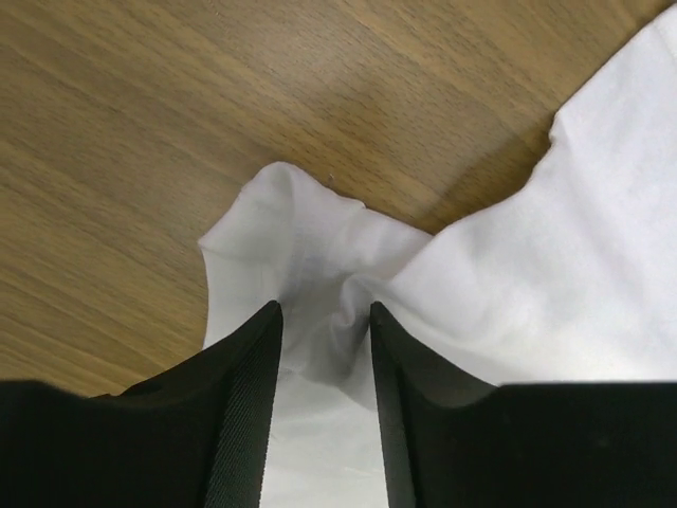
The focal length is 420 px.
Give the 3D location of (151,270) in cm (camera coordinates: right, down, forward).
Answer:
(-7.3, 0.4, 15.8)

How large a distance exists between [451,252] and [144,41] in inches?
4.93

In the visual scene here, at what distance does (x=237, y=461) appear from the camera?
0.286 ft

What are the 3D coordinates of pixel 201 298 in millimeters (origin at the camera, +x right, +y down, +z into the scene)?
(-55, 16, 162)

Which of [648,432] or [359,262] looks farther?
[359,262]

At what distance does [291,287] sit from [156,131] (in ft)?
0.24

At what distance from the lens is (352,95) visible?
5.50 inches

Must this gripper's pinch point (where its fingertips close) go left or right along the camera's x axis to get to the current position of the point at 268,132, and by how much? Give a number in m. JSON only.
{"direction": "left", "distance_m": 0.019}

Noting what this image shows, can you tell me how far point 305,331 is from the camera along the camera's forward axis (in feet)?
0.53

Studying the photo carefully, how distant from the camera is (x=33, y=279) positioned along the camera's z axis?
158 millimetres

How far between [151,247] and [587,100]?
164 mm

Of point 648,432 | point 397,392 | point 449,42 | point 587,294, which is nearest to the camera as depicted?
point 648,432

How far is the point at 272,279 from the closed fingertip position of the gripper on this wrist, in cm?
2.3

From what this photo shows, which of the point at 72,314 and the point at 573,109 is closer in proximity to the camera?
the point at 573,109

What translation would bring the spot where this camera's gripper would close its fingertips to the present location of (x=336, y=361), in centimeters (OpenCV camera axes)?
(0.5, 2.1, 1.1)

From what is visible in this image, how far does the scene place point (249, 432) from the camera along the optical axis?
9.6cm

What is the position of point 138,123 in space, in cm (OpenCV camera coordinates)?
(-7.0, -4.7, 14.1)

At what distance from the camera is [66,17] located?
0.13 metres

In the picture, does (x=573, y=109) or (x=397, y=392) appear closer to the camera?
(x=397, y=392)

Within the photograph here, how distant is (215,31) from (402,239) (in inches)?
3.68

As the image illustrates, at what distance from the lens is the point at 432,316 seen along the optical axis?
157mm

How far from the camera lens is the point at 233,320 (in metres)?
0.16

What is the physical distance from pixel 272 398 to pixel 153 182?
0.284 ft

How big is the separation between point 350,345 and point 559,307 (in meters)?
0.08

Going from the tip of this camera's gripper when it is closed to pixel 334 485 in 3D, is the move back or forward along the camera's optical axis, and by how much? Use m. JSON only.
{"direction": "forward", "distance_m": 0.038}

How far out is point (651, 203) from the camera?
15.1 cm

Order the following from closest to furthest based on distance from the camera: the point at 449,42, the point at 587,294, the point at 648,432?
the point at 648,432, the point at 449,42, the point at 587,294
